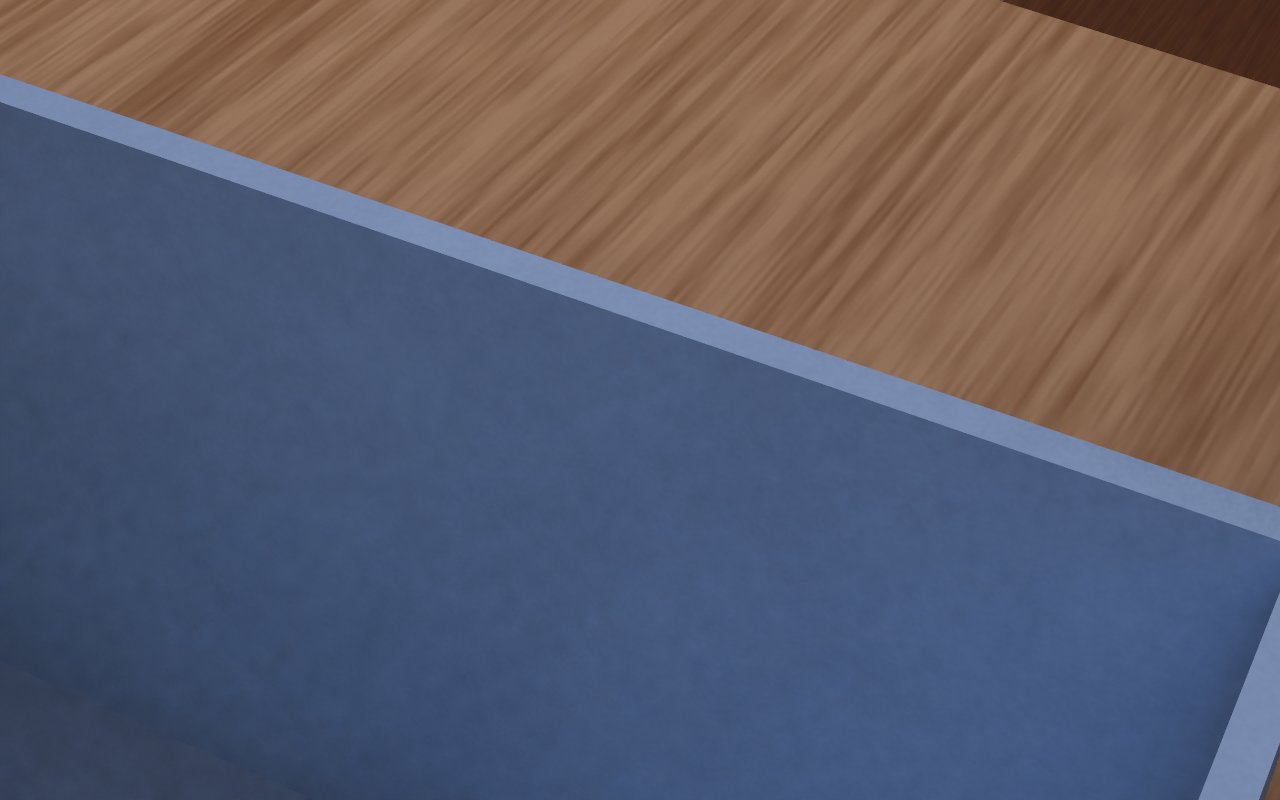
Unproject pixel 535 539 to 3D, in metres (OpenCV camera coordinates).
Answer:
(-0.013, 0.017, 0.279)

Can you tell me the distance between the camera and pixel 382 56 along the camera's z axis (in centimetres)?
50.0

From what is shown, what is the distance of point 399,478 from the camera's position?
0.28m

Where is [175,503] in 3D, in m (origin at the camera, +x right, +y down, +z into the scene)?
(-0.065, 0.014, 0.311)

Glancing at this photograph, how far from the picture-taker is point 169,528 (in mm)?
315

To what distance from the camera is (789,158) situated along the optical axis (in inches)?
18.71

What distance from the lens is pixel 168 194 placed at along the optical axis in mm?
271

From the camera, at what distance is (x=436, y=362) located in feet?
0.88

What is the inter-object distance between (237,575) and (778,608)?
0.289 ft

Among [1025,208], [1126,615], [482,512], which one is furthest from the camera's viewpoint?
[1025,208]

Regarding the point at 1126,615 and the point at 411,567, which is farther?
the point at 411,567

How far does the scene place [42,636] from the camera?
350 mm

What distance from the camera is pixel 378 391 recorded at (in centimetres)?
27.5

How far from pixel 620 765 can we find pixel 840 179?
0.659 feet

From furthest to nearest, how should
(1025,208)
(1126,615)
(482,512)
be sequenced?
(1025,208)
(482,512)
(1126,615)

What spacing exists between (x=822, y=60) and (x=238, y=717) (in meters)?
0.23

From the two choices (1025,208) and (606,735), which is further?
(1025,208)

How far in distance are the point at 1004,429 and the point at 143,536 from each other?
0.457ft

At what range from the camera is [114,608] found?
335mm

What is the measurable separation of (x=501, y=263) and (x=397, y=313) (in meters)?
0.02

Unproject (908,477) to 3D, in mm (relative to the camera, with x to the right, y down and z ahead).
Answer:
(29, 8, 243)

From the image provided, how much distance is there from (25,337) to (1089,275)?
227mm
